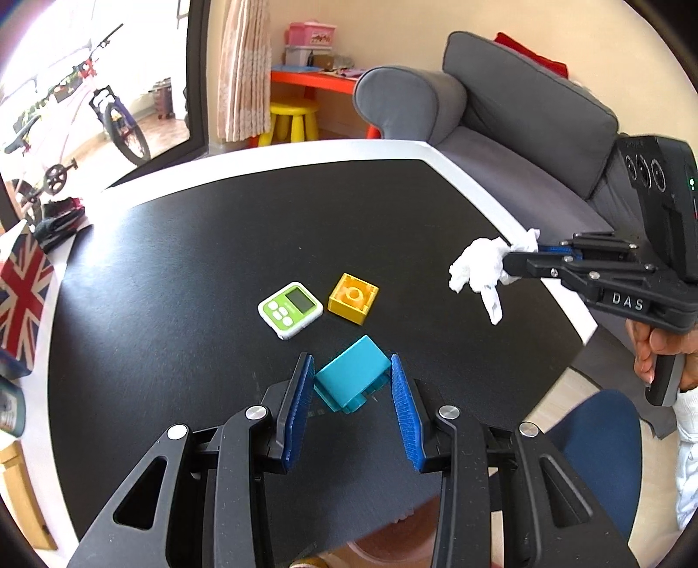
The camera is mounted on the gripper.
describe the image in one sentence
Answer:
A wrist or hand-held camera looks over a black tabletop with a white edge holding a few small items, while a second hand-held gripper on the right holds something white and a grey sofa sits behind.
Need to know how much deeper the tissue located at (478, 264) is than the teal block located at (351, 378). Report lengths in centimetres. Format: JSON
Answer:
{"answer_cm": 5.9}
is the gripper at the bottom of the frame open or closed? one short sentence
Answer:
It's partly closed, with its jaws gripping a block.
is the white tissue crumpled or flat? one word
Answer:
Crumpled
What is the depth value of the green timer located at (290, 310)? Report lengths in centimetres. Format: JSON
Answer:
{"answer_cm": 22.4}
